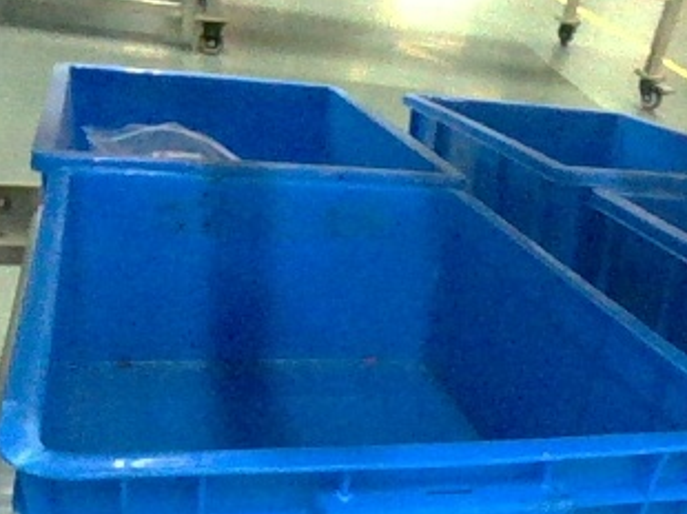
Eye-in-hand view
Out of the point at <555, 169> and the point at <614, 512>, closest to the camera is the point at <614, 512>.
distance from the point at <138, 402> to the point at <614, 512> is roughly 0.424 m
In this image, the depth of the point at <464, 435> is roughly 0.680 m.
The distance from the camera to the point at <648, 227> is 0.734 m.
